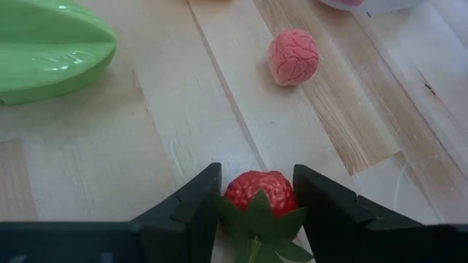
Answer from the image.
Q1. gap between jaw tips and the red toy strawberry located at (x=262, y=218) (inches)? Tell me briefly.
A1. About 1.1 in straight-line.

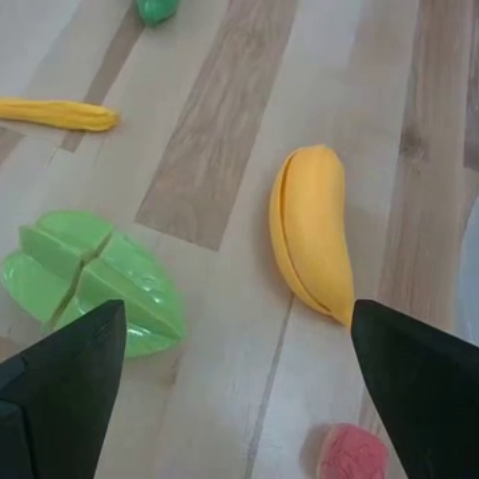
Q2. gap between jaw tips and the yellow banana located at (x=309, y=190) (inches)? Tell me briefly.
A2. About 4.7 in straight-line.

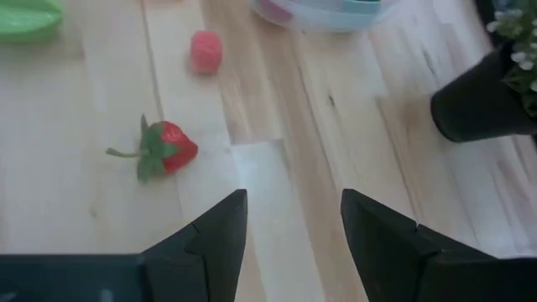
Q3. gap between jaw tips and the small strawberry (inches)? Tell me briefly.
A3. About 3.4 in straight-line.

